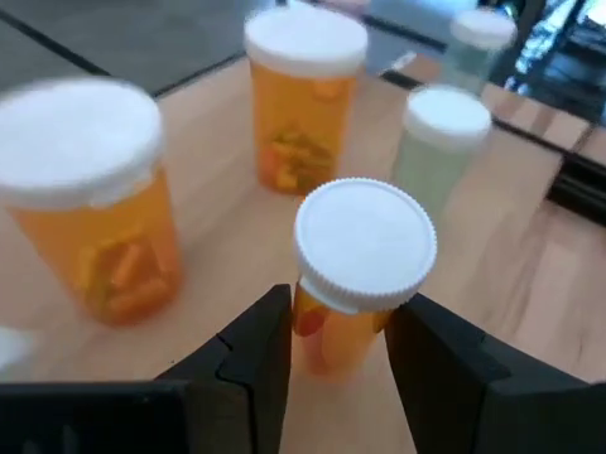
In the real scene, the white round cap @ [356, 284] and the spot at pixel [583, 30] are separated by 300cm, point to point.
The pale green bottle @ [441, 139] sits 12cm from the camera.
The distance from the pale green bottle @ [441, 139] to the spot at pixel [333, 155] is 6cm.
The additional distance from the camera to the spot at pixel [486, 157], beyond the spot at pixel [28, 310], is 8cm.
In terms of distance to the camera, between the white round cap @ [356, 284] and the spot at pixel [155, 216] the larger belongs to the spot at pixel [155, 216].
The estimated distance from the spot at pixel [28, 310] to the spot at pixel [486, 157] is 21cm.
Measured from the camera, the spot at pixel [514, 105] is 53cm away.
The photo places the spot at pixel [333, 155] at a depth of 18cm.
